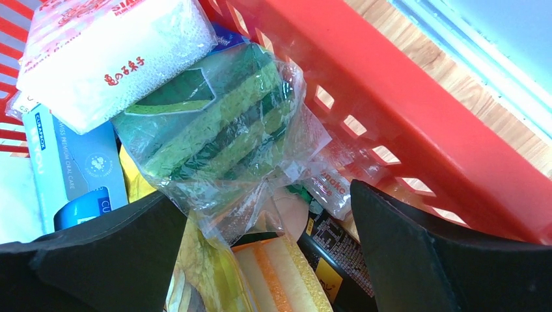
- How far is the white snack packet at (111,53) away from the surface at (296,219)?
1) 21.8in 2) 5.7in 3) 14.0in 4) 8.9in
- 2
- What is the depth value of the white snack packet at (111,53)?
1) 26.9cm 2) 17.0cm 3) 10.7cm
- 3
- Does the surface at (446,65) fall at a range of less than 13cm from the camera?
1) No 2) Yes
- 1
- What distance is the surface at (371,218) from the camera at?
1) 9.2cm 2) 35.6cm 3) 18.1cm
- 1
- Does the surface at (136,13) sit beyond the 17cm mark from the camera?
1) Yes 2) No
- 2
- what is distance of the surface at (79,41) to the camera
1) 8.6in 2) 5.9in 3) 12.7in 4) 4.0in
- 4
